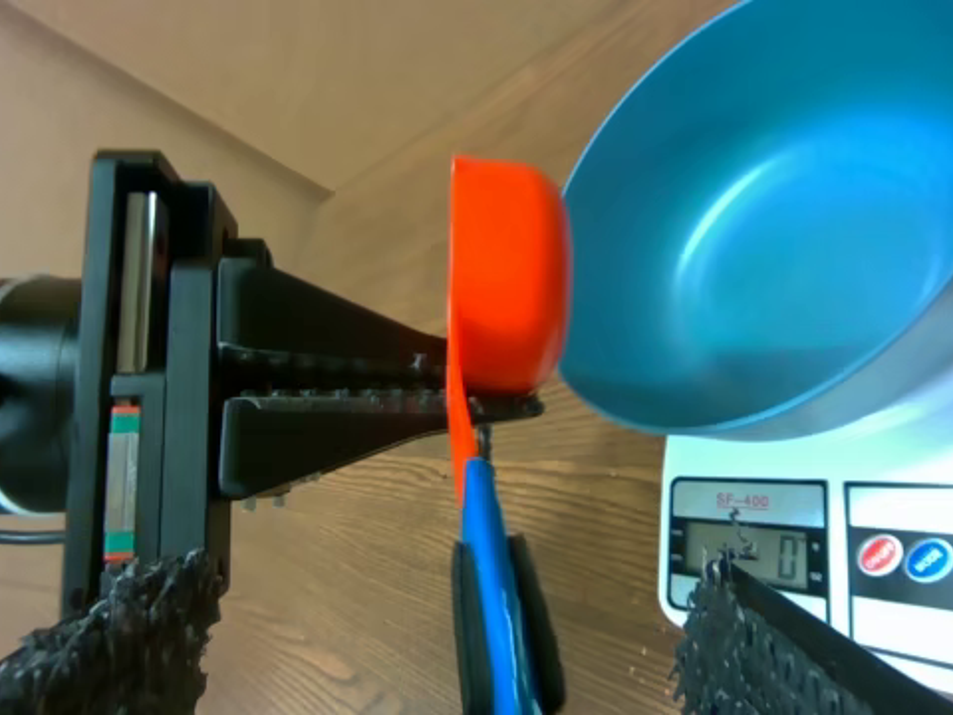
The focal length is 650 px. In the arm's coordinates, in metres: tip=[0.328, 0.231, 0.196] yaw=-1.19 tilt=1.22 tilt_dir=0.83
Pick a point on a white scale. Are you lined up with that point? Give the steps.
White scale: at (920, 513)
Where the gripper would land if it went straight down: (467, 594)
Gap right in the picture ≈ 0.015 m
Gap up in the picture ≈ 0.051 m
Picture right, in the arm's axes = (cos(yaw), sin(yaw)) = (cos(-1.19), sin(-1.19)) = (0.372, -0.928)
Picture up, in the arm's axes = (-sin(yaw), cos(yaw)) = (0.928, 0.372)
Move = gap right · picture right + gap up · picture up = 0.015 · (0.372, -0.928) + 0.051 · (0.928, 0.372) = (0.053, 0.005) m
Goal = tip + move = (0.328, 0.231) + (0.053, 0.005) = (0.381, 0.236) m
Length of the move = √(0.053² + 0.005²) = 0.053 m
Lined up (within 0.02 m)? 0.053 ≥ 0.02, so no
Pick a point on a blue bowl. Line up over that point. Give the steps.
Blue bowl: at (791, 177)
Where the gripper would land if it went straight down: (467, 594)
Gap right in the picture ≈ 0.023 m
Gap up in the picture ≈ 0.190 m
Picture right, in the arm's axes = (cos(yaw), sin(yaw)) = (cos(-1.19), sin(-1.19)) = (0.372, -0.928)
Picture up, in the arm's axes = (-sin(yaw), cos(yaw)) = (0.928, 0.372)
Move = gap right · picture right + gap up · picture up = 0.023 · (0.372, -0.928) + 0.190 · (0.928, 0.372) = (0.185, 0.049) m
Goal = tip + move = (0.328, 0.231) + (0.185, 0.049) = (0.513, 0.280) m
Length of the move = √(0.185² + 0.049²) = 0.191 m
Already lined up (within 0.02 m)? 0.191 ≥ 0.02, so no
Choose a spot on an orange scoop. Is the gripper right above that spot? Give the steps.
Orange scoop: at (509, 225)
Where the gripper would land if it went straight down: (467, 594)
Gap right in the picture ≈ 0.001 m
Gap up in the picture ≈ 0.081 m
Picture right, in the arm's axes = (cos(yaw), sin(yaw)) = (cos(-1.19), sin(-1.19)) = (0.372, -0.928)
Picture up, in the arm's axes = (-sin(yaw), cos(yaw)) = (0.928, 0.372)
Move = gap right · picture right + gap up · picture up = 0.001 · (0.372, -0.928) + 0.081 · (0.928, 0.372) = (0.076, 0.029) m
Goal = tip + move = (0.328, 0.231) + (0.076, 0.029) = (0.404, 0.260) m
Length of the move = √(0.076² + 0.029²) = 0.081 m
Lined up (within 0.02 m)? 0.081 ≥ 0.02, so no
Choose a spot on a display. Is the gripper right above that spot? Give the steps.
Display: at (777, 567)
Where the gripper would land if it went straight down: (467, 594)
Gap right in the picture ≈ -0.038 m (measured in the arm's xy plane; from this camera angle, the point appears right of the landing spot)
Gap up in the picture ≈ 0.045 m
Picture right, in the arm's axes = (cos(yaw), sin(yaw)) = (cos(-1.19), sin(-1.19)) = (0.372, -0.928)
Picture up, in the arm's axes = (-sin(yaw), cos(yaw)) = (0.928, 0.372)
Move = gap right · picture right + gap up · picture up = -0.038 · (0.372, -0.928) + 0.045 · (0.928, 0.372) = (0.028, 0.052) m
Goal = tip + move = (0.328, 0.231) + (0.028, 0.052) = (0.356, 0.283) m
Length of the move = √(0.028² + 0.052²) = 0.059 m
Lined up (within 0.02 m)? 0.059 ≥ 0.02, so no
